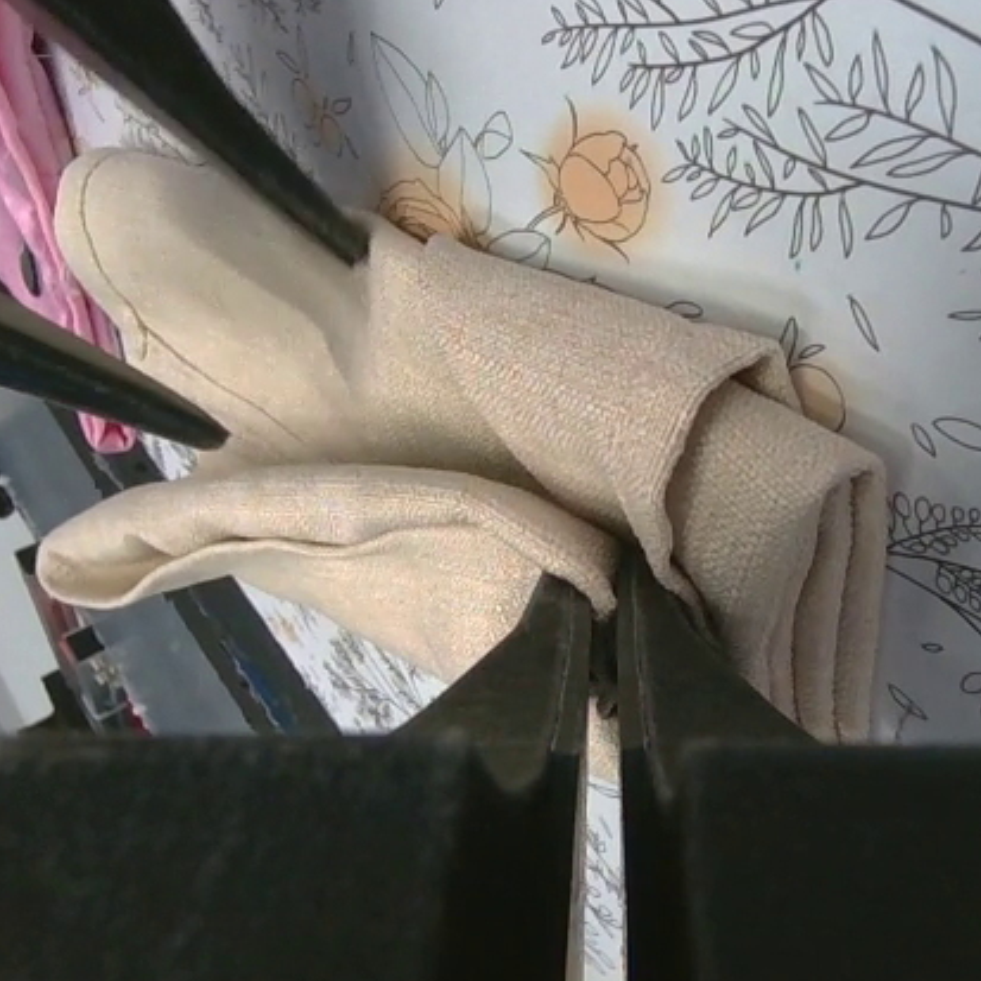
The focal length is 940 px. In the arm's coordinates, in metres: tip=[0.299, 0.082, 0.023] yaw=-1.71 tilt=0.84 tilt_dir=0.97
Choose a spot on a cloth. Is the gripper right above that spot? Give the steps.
Cloth: at (376, 381)
Going straight down, the gripper lands at: (667, 536)
Offset right in the picture ≈ -0.068 m
Offset up in the picture ≈ 0.010 m
Picture right, in the arm's axes = (cos(yaw), sin(yaw)) = (cos(-1.71), sin(-1.71)) = (-0.139, -0.990)
Picture up, in the arm's axes = (-sin(yaw), cos(yaw)) = (0.990, -0.139)
Move = offset right × picture right + offset up × picture up = -0.068 × (-0.139, -0.990) + 0.010 × (0.990, -0.139) = (0.019, 0.066) m
Goal = tip + move = (0.299, 0.082) + (0.019, 0.066) = (0.318, 0.148) m
Distance to move = √(0.019² + 0.066²) = 0.069 m
Lined up (within 0.02 m)? 0.069 ≥ 0.02, so no
